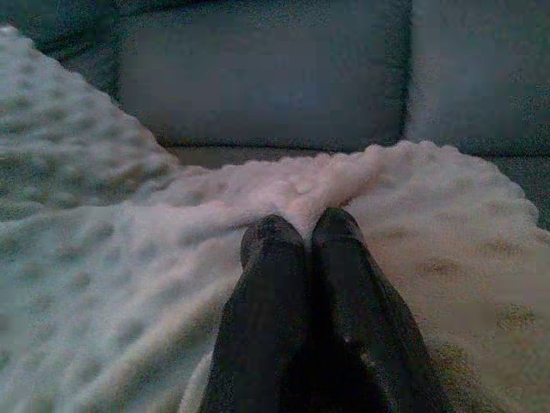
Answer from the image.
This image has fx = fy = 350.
is the spot at pixel (397, 120) nearer to camera compared to the spot at pixel (125, 391)
no

How far does the camera sit from the spot at pixel (321, 220)? Use inches. Tell me briefly.
About 3.6 in.

What's the depth of the spot at pixel (114, 360) in this frame? Use inches. Tell me briefly.
Depth: 3.5 in.

depth check: the spot at pixel (518, 234) vs the spot at pixel (248, 47), which is farther
Answer in a sentence.
My answer is the spot at pixel (248, 47).

Any idea how far the spot at pixel (518, 234) is from the spot at pixel (321, 220)? Use inches. Tell me briefly.
Estimated: 2.5 in.

If I'm looking through this camera, how far away is the spot at pixel (342, 292)? Use inches. Answer in a sentence.
The spot at pixel (342, 292) sits about 2.5 in away.

